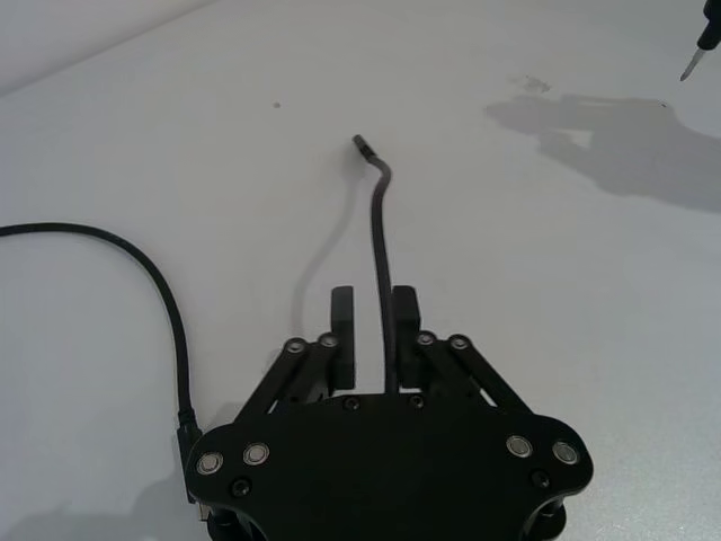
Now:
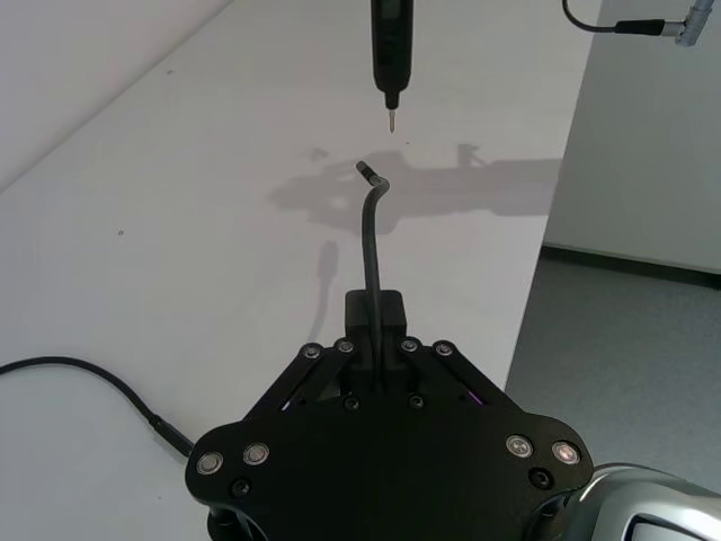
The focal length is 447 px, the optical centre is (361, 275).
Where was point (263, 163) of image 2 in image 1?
[462, 77]
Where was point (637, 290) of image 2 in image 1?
out of view
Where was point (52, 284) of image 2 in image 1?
[189, 138]
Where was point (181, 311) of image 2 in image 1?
[332, 217]
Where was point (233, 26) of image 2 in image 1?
out of view
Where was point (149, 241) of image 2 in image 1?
[308, 125]
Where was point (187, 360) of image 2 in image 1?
[327, 278]
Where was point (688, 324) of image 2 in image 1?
out of view
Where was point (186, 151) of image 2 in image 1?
[371, 39]
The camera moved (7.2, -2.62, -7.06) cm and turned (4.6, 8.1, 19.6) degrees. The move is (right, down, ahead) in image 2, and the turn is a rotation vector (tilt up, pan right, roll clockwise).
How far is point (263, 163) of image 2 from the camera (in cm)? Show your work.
Same point in image 1: (462, 77)
Lens distortion: small
With the camera's turn undone = (462, 77) rotated by (-4.6, -8.1, -19.6) degrees = (334, 109)
Shift in x = 334 - 263 = 71 px
Pixels from centre = 334 - 361 = -27 px
Depth = (focal length * move right - pixels from centre * move ahead) / shift = (447 * 7.2 - (-27) * (-7.06)) / 71 = (3218.4 - 190.62) / 71 = 3027.78 / 71 = 42.6 cm
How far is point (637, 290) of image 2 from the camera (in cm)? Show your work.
Same point in image 1: out of view, so can't triangulate
Depth ≈ 120.4 cm
